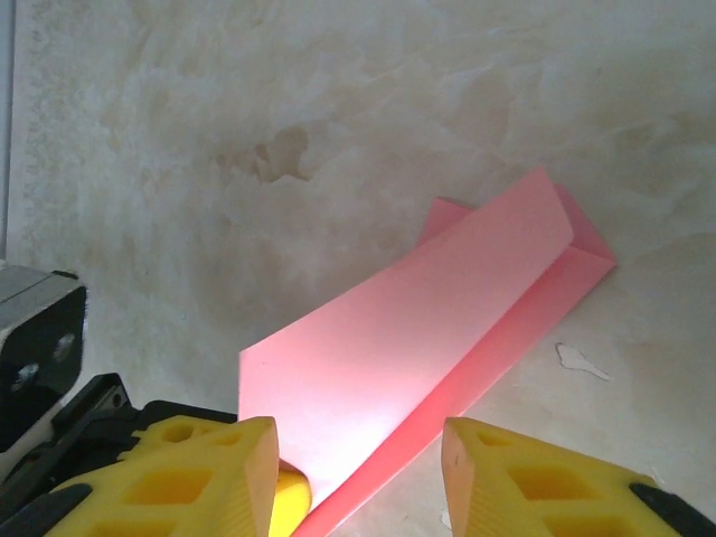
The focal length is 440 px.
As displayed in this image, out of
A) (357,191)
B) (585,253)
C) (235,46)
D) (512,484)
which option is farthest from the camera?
(235,46)

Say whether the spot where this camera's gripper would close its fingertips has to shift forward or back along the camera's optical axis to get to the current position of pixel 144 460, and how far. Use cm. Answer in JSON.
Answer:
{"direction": "back", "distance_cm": 2.3}

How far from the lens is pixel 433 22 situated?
0.167 m

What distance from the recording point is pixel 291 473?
0.158 m

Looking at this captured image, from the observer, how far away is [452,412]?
0.162 meters

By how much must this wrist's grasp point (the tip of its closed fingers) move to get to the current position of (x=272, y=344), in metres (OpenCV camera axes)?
(-0.026, -0.014, 0.038)

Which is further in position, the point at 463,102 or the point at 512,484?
the point at 463,102

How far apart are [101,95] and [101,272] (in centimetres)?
14.9

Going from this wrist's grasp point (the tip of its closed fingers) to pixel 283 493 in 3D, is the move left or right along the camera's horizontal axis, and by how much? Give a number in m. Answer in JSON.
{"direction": "left", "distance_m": 0.026}

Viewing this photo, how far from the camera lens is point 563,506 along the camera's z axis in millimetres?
59

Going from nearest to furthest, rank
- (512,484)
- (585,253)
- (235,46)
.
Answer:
(512,484)
(585,253)
(235,46)

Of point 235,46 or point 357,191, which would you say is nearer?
point 357,191

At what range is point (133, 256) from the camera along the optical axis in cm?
32.7

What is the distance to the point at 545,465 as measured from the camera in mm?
71

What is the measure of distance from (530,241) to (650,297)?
0.120 feet

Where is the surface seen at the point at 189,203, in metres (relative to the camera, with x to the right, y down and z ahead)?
(-0.106, -0.044, 0.277)

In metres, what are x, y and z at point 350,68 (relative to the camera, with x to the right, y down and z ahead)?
(-0.003, -0.090, 0.193)

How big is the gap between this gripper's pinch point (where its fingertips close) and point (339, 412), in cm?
5.2

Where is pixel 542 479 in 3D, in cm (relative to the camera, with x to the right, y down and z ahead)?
(3.0, 3.4, 7.2)

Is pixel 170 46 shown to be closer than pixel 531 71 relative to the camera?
No

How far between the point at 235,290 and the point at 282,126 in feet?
0.302

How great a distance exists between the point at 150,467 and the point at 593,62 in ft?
0.506

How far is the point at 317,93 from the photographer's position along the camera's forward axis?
206 millimetres

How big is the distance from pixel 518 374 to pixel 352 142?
11.6 cm

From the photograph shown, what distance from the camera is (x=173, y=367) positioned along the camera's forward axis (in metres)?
0.291

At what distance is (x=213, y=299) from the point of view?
0.261 m

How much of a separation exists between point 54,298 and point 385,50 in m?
0.151
